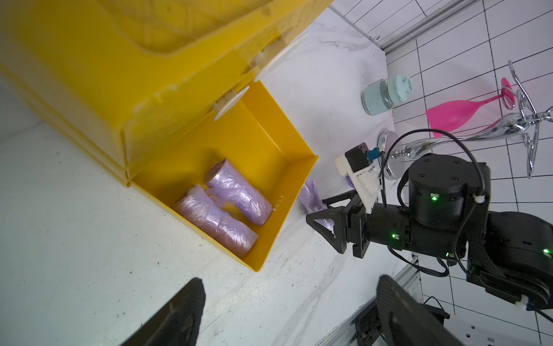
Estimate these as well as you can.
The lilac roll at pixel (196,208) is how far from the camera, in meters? 0.218
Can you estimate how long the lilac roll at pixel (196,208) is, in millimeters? 102
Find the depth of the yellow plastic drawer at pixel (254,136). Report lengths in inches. 12.5
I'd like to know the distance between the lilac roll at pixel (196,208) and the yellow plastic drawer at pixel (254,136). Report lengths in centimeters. 14.5
